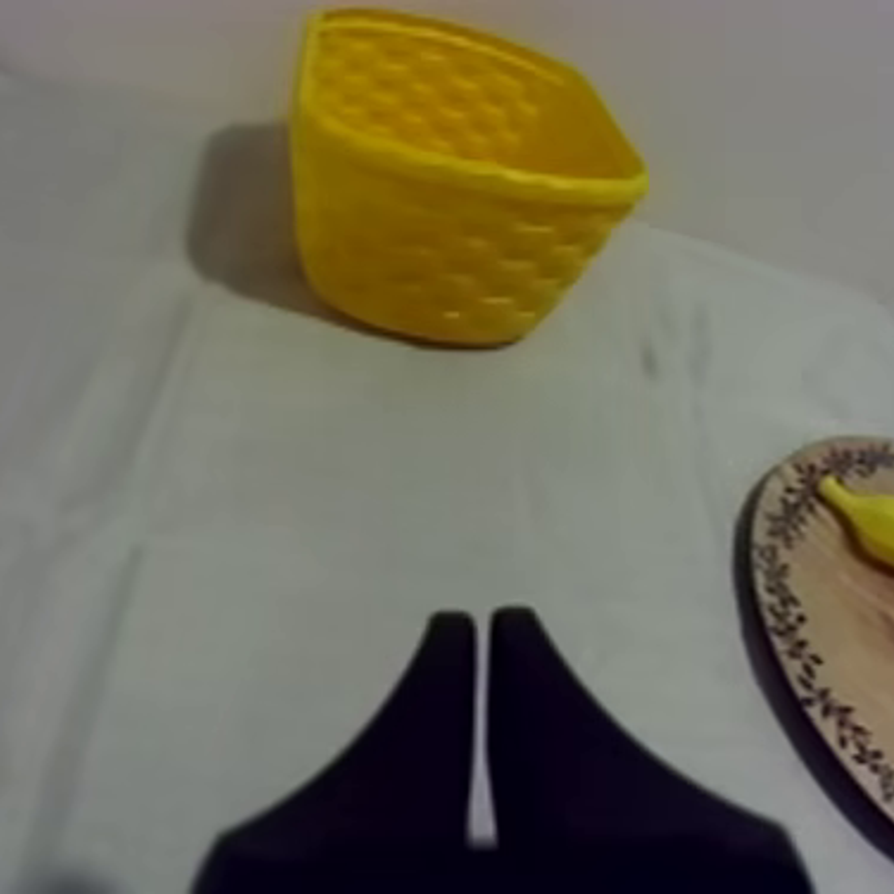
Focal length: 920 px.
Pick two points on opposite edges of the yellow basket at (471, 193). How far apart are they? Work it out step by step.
True size ≈ 16.8 cm
Edges: (292, 149), (617, 222)
Size in pixels = √((617 − 292)² + (222 − 149)²) = 333 px
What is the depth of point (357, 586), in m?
0.36
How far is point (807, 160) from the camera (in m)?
0.67
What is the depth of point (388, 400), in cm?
45.2
